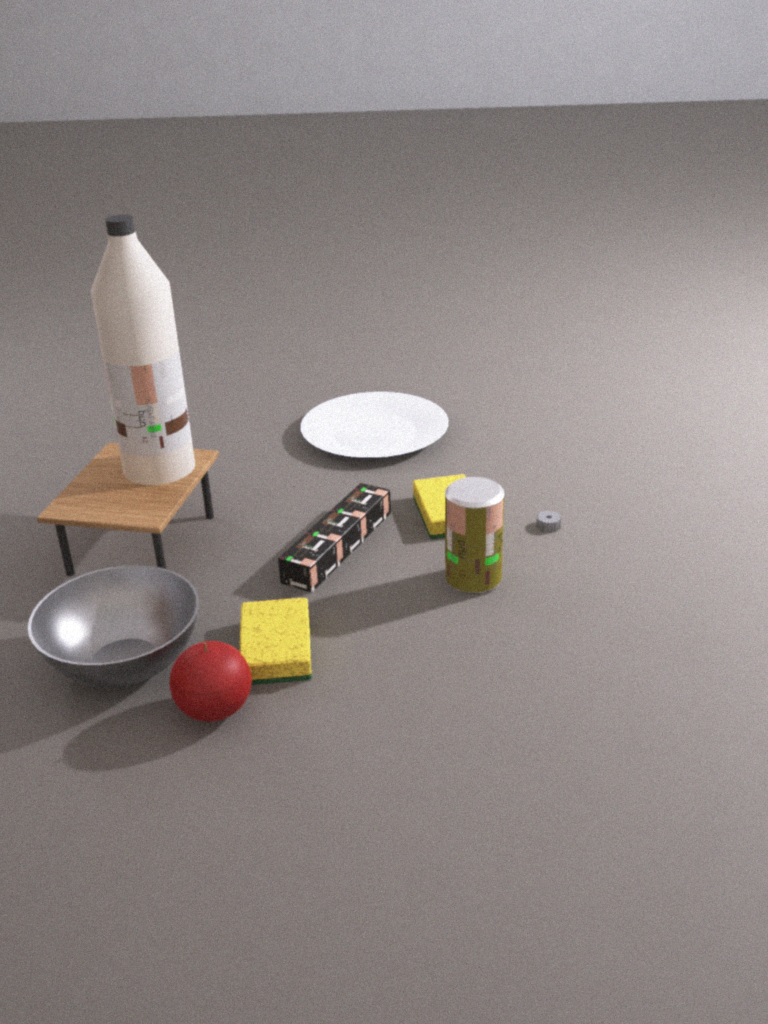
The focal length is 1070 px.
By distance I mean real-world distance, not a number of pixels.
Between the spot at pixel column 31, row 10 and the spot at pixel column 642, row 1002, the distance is 3.79 m.
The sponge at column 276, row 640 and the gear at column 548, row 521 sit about 0.40 m from each other.
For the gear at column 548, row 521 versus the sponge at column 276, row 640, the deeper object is the gear.
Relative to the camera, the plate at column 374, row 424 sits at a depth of 1.61 m.
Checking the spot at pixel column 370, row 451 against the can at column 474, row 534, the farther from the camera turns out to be the spot at pixel column 370, row 451.
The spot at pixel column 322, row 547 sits 1.26 m from the camera.
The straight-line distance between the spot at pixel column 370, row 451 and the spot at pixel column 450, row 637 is 0.44 m.
